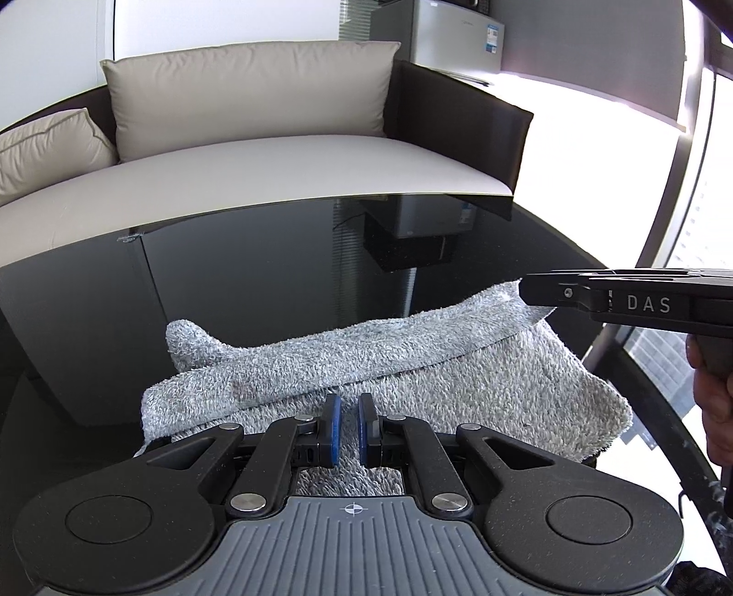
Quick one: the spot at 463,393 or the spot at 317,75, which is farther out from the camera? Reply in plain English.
That would be the spot at 317,75.
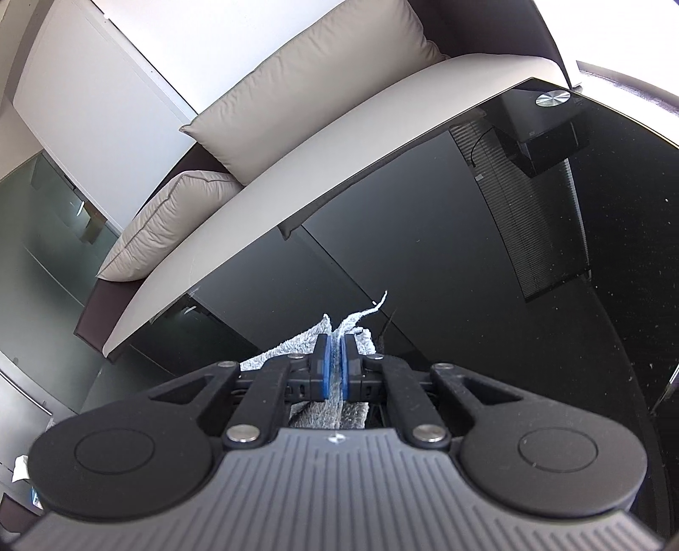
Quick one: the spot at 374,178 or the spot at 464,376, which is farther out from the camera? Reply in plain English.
That would be the spot at 374,178.
